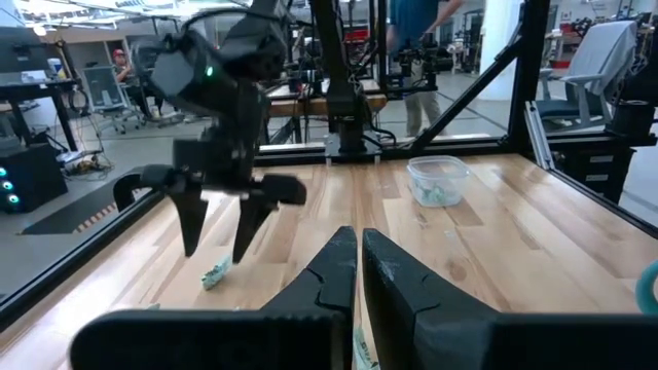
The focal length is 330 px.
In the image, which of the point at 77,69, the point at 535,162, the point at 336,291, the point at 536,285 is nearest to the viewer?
the point at 336,291

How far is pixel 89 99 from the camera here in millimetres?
3724

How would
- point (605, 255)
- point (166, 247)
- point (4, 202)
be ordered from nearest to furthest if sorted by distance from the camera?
point (605, 255) < point (166, 247) < point (4, 202)

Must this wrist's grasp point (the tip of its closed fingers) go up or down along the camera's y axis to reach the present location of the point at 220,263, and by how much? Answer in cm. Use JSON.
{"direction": "down", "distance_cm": 7.1}

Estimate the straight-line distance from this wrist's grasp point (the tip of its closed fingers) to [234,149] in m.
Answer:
0.272

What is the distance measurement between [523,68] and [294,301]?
2.504ft

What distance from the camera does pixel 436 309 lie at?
0.058 m

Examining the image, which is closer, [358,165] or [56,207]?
[358,165]

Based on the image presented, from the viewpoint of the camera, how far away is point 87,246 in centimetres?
45.9

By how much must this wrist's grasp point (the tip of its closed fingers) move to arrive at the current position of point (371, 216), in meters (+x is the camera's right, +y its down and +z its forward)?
(0.051, 0.024, 0.399)

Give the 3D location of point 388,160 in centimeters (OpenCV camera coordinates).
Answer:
(12.4, -6.0, 73.2)

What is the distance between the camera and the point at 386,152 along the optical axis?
73.8 cm

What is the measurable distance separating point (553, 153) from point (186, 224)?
71.5 cm

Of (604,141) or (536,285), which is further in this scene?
(604,141)

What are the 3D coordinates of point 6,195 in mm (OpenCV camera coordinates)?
(-2496, 57, 2533)

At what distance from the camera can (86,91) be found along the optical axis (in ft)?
12.115

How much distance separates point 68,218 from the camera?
244.5cm

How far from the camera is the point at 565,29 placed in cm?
331.9

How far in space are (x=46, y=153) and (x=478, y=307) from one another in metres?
3.690

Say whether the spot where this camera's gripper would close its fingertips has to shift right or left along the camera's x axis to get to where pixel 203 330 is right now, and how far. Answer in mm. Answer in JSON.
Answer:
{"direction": "left", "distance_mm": 24}

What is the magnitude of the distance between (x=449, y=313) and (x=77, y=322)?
1.363 feet

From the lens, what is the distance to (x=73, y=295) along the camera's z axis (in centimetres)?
38.1

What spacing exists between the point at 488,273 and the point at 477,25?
3.782 m

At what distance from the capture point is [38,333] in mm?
329

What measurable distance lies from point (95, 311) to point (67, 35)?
14.399 ft

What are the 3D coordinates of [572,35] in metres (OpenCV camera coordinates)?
(2.416, -1.537, 3.306)

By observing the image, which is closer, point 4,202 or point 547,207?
point 547,207
